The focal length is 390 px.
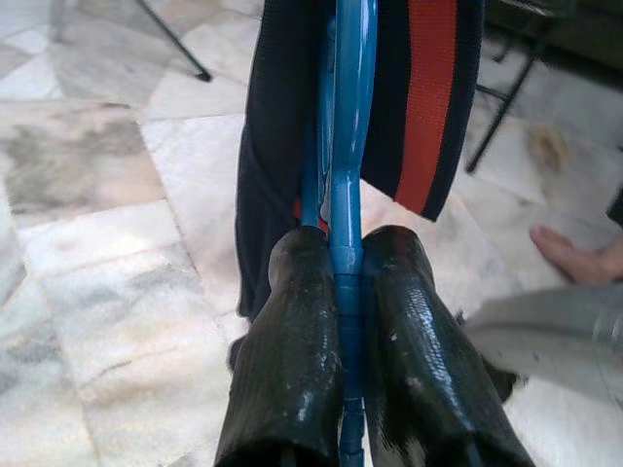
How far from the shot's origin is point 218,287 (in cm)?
79.1

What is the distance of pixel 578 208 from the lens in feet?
3.077

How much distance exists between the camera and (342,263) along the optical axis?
8.5cm

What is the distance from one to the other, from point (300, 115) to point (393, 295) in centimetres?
9.7

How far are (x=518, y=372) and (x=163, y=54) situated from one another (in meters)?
1.071

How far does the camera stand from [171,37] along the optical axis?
0.911 meters

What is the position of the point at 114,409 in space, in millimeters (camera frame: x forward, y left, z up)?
(683, 345, -304)

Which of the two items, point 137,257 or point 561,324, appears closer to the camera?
point 561,324

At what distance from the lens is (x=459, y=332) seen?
0.209 feet

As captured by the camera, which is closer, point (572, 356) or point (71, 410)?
point (572, 356)

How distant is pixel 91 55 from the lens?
1004 millimetres

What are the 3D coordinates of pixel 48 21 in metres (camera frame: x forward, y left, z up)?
(1.035, 0.700, 0.572)

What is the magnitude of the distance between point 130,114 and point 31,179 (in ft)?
0.859

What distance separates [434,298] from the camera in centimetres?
6.8

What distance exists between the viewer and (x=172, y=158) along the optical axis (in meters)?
0.906

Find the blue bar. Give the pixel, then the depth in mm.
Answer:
(348, 146), 90 mm

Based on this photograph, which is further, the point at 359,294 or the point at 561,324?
the point at 561,324

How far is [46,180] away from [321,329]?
991 mm
